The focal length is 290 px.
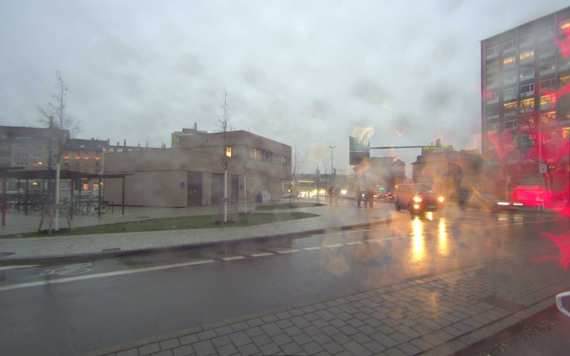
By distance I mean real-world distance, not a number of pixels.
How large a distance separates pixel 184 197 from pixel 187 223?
11060 mm

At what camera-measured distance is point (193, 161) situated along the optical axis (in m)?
24.6

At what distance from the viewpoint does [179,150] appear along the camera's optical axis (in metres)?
23.1

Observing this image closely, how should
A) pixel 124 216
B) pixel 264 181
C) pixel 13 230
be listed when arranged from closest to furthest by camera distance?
pixel 13 230 → pixel 124 216 → pixel 264 181

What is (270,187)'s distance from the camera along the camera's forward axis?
121ft

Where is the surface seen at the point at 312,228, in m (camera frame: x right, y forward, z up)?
(0.88, 10.24, -1.62)

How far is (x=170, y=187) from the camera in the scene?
2305 cm

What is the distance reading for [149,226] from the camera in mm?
12749

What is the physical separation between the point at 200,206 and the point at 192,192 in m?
1.56

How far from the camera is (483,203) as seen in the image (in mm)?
21847

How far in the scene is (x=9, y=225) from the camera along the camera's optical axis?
1244 centimetres

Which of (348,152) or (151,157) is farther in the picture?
(348,152)

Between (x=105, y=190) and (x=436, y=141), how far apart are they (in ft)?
103

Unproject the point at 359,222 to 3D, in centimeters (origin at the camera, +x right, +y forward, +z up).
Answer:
(301, 1206, -170)

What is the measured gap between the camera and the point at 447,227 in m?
17.9

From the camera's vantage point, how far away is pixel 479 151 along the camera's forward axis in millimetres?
73247

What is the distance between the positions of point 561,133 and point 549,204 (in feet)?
59.0

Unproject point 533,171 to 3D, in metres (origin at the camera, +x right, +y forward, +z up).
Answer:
(20.48, 24.25, 0.66)

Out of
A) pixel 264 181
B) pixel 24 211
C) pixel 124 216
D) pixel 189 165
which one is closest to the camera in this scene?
pixel 124 216

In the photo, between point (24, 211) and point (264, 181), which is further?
point (264, 181)

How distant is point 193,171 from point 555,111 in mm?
22510

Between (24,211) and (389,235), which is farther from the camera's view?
(24,211)

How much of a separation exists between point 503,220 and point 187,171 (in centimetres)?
2710
